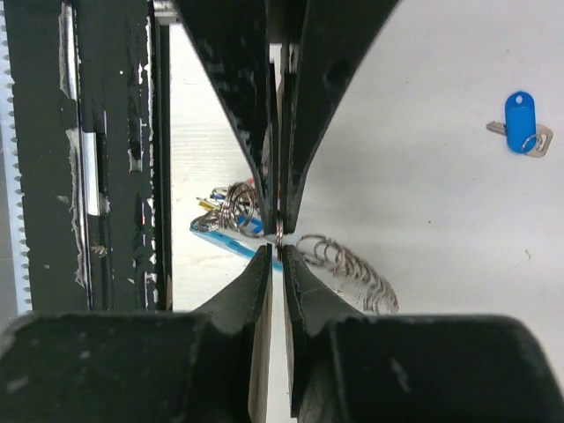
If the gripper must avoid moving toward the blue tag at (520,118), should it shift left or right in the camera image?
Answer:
left
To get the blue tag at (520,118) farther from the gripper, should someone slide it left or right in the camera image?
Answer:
right
